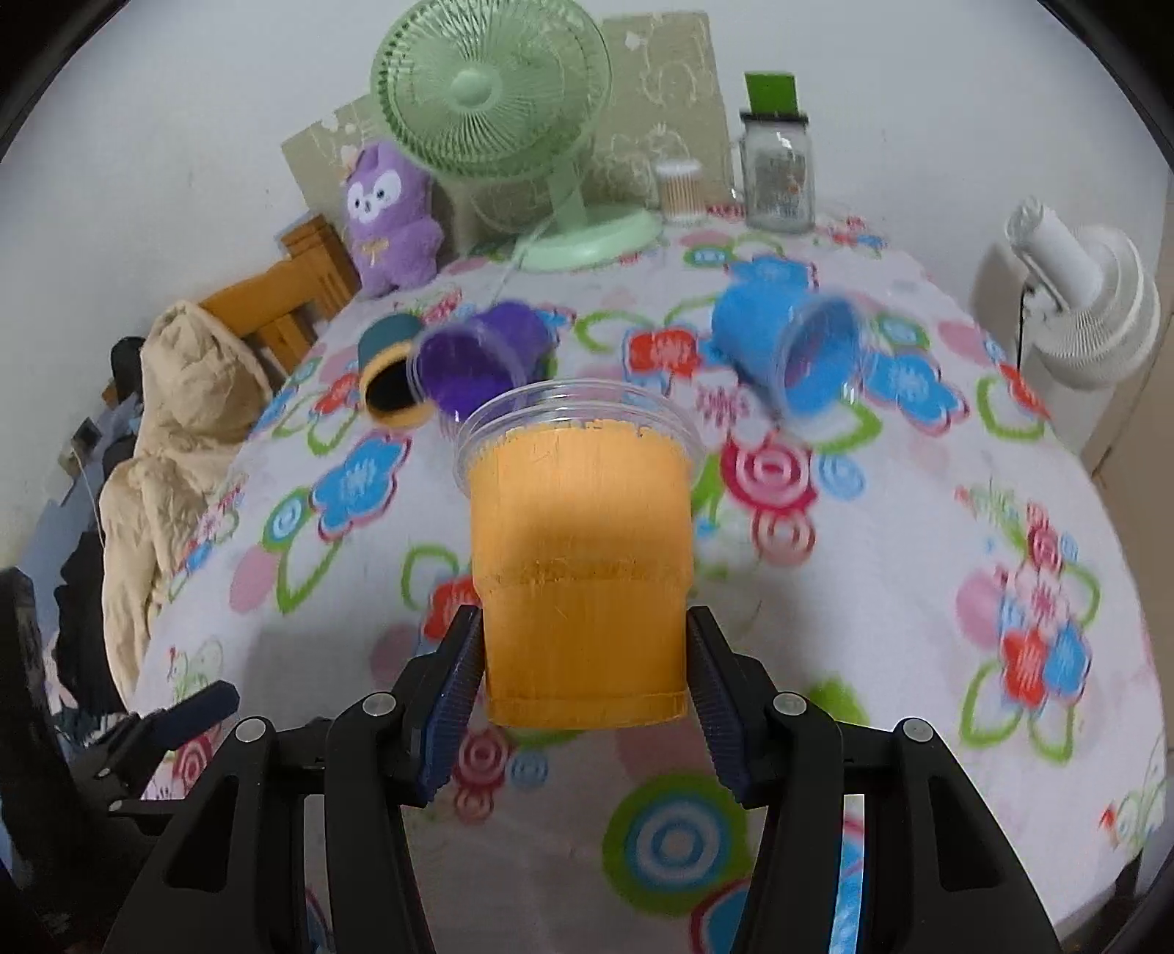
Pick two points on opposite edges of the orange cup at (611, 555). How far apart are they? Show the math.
Physical size ~ 5.8 cm
Opposite edges: (471, 555), (693, 555)
Apparent size = 693 - 471 = 222 px
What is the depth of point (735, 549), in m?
0.19
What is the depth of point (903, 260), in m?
0.33
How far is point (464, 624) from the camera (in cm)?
10.6
